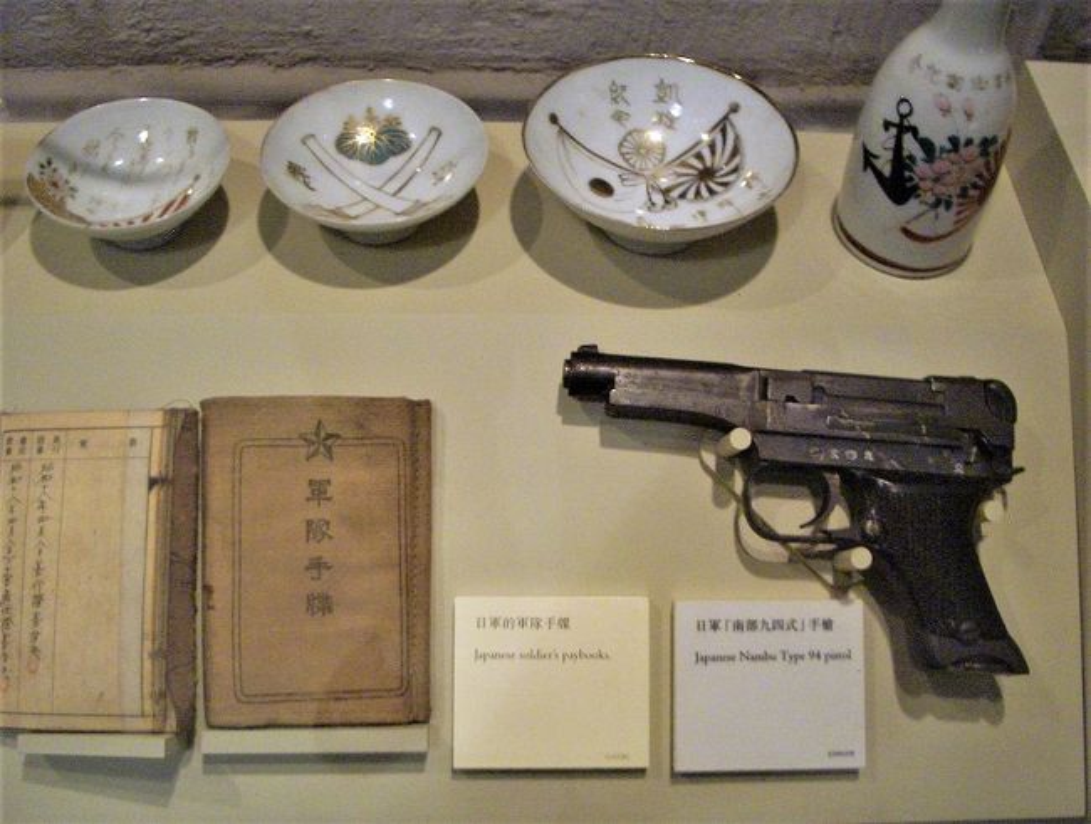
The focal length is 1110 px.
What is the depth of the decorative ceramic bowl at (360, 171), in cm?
49.5
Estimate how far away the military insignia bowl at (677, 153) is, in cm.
49.5
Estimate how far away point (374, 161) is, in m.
0.476
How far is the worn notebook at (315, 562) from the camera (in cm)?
45.3
